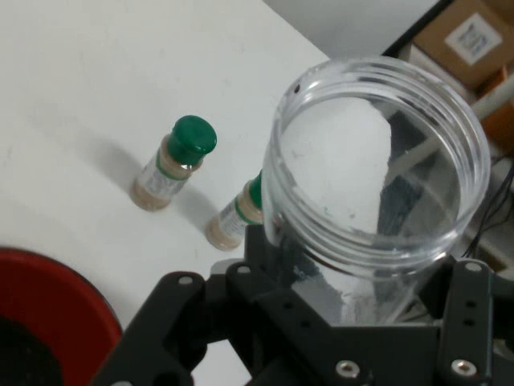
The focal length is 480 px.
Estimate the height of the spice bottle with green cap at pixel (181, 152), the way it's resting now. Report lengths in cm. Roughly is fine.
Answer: 10 cm.
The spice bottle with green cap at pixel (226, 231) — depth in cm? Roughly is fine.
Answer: 45 cm.
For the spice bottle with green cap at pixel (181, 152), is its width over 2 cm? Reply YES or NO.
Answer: YES.
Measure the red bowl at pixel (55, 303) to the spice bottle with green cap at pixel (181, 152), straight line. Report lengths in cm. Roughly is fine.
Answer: 14 cm.
